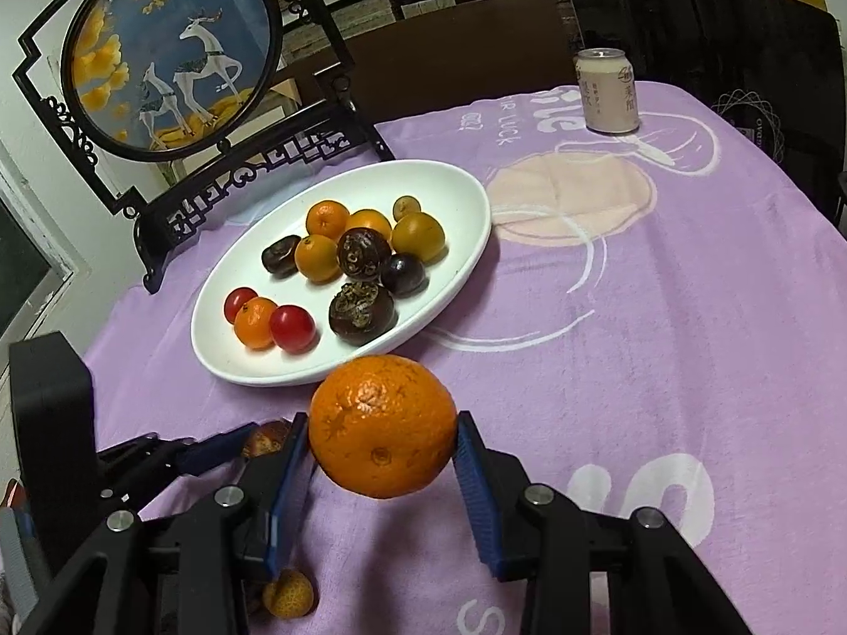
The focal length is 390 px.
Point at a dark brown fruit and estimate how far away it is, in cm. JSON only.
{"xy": [361, 253], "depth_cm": 26.5}
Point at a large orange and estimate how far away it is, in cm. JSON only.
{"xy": [382, 420], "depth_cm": 10.1}
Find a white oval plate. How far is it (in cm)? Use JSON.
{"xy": [448, 194], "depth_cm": 30.6}
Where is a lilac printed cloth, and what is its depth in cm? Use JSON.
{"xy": [661, 330], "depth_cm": 17.3}
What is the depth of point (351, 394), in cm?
10.5
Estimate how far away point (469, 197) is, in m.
0.28
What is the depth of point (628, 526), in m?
0.07
